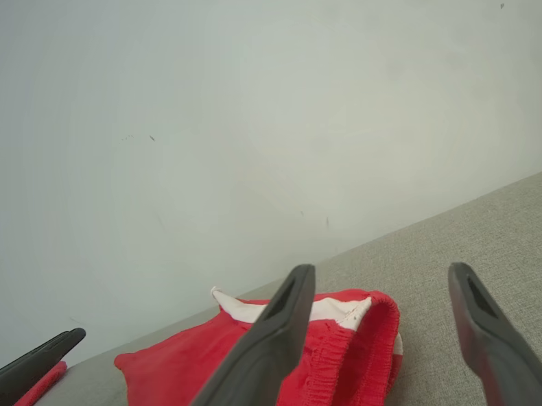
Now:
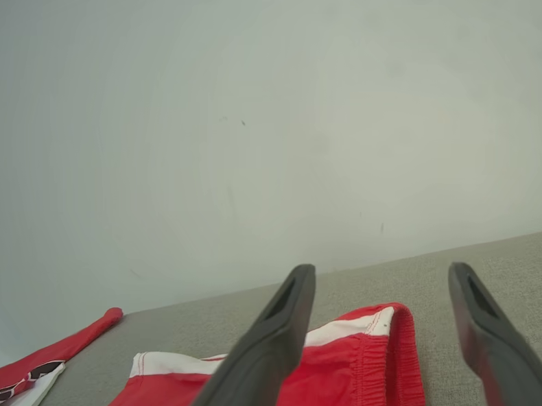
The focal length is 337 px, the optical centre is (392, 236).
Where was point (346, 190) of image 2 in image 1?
[281, 190]
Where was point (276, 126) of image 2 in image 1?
[189, 135]
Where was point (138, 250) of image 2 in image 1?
[74, 296]
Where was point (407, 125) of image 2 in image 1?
[328, 109]
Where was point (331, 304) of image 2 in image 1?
hidden
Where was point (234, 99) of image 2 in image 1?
[135, 113]
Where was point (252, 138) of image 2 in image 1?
[165, 153]
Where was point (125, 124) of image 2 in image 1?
[24, 163]
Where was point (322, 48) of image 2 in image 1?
[219, 41]
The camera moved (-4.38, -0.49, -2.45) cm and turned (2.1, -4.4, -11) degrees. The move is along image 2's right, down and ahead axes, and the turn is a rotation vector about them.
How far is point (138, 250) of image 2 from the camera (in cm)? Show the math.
Same point in image 1: (74, 296)
Lens distortion: too large to triangulate
Depth ≈ 68.8 cm
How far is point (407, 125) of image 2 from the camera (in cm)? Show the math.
Same point in image 1: (328, 109)
Lens distortion: small
Corrected for the turn = (328, 109) rotated by (-2.1, 4.4, 11) degrees = (379, 117)
Disparity in x = 379 - 407 = -28 px
Pixels from centre = 379 - 392 = -13 px
Depth = (focal length × move right - pixels from centre × move ahead) / disparity = (337 × (-4.38) - (-13) × (-2.45)) / (-28) = (-1476.06 - 31.85) / (-28) = -1507.91 / (-28) = 53.9 cm
